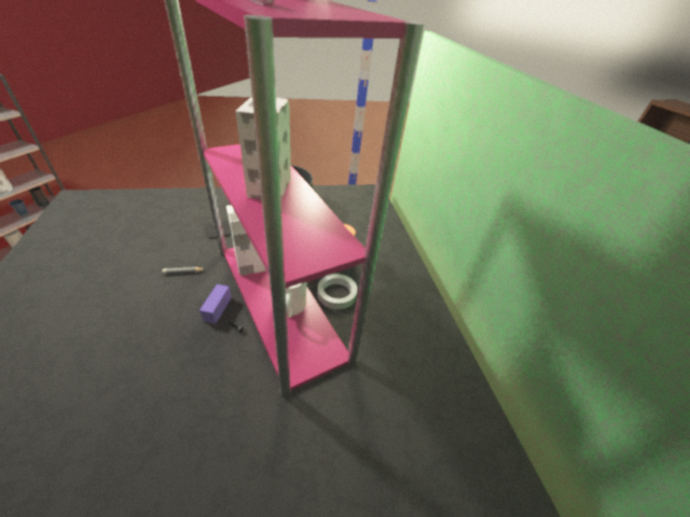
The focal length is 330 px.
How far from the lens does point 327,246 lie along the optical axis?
0.53 metres

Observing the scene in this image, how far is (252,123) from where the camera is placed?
52.2cm

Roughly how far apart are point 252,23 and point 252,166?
0.33 m

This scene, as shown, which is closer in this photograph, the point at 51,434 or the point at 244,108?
the point at 244,108

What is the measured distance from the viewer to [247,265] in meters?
0.86

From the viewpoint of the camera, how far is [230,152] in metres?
0.75

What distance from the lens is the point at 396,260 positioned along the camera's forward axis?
3.291 feet

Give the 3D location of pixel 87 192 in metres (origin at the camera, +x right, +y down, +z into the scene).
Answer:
(-0.883, -0.228, 1.132)

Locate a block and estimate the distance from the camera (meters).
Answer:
(216, 304), 0.768 meters

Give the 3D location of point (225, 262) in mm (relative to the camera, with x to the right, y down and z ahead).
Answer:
(-337, 11, 933)

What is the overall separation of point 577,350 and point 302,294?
543mm

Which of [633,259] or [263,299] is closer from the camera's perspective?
[633,259]

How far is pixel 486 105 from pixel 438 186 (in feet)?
0.94

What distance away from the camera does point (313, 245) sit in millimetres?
529

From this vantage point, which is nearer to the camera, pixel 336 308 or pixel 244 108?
pixel 244 108

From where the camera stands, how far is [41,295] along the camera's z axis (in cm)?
79.4

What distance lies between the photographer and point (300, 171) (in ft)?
3.82

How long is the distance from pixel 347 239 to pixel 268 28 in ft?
1.09
